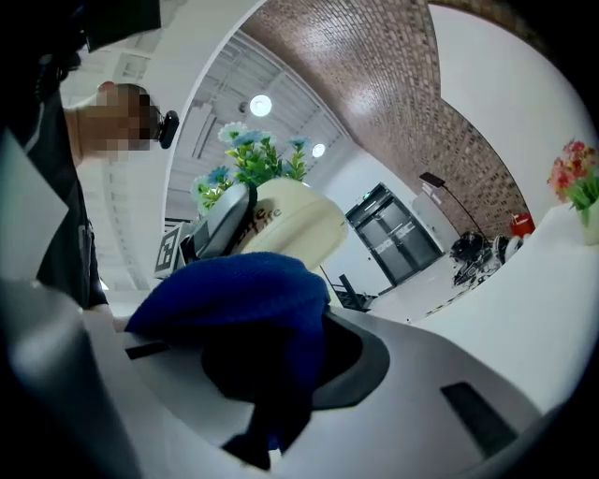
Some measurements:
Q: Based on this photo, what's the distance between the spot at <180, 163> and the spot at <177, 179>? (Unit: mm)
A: 643
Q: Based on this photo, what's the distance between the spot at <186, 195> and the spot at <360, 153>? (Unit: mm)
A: 7031
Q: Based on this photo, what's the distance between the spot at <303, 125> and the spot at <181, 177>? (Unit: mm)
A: 4778
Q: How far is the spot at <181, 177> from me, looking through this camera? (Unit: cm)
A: 388.0
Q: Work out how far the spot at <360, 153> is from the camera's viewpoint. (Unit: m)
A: 4.949
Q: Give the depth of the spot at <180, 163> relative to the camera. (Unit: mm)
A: 3496
